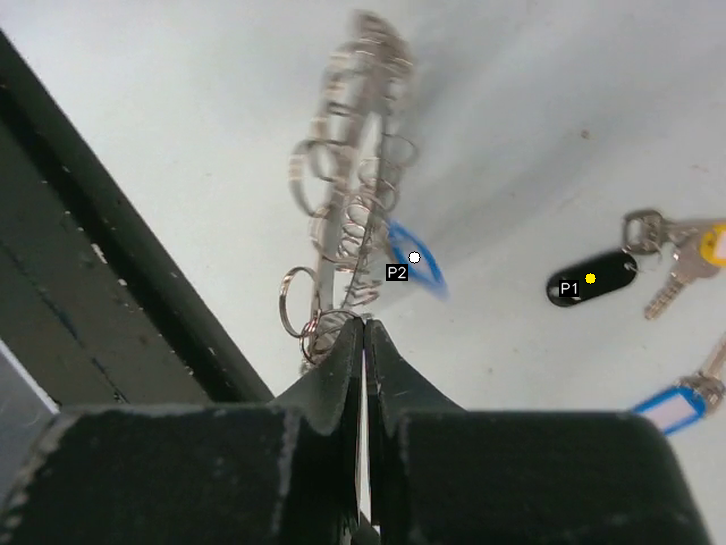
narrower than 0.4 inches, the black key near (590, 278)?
No.
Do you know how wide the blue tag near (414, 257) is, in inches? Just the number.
0.8
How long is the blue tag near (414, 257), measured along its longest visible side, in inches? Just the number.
2.0
